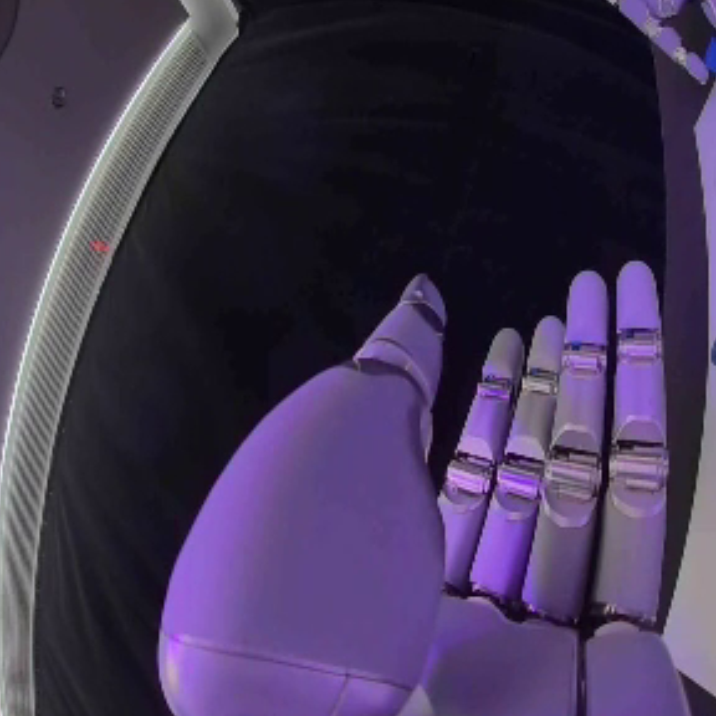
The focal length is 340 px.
nearest to cam (the spot at pixel (177, 202)|the spot at pixel (366, 73)): the spot at pixel (366, 73)
the spot at pixel (483, 133) or the spot at pixel (324, 26) nearer camera: the spot at pixel (483, 133)
Euclidean the spot at pixel (652, 172)–the spot at pixel (341, 43): 97 centimetres
additional distance the spot at pixel (341, 43) beyond the spot at pixel (652, 172): 48 centimetres
the spot at pixel (299, 269) distance from lens: 71 centimetres
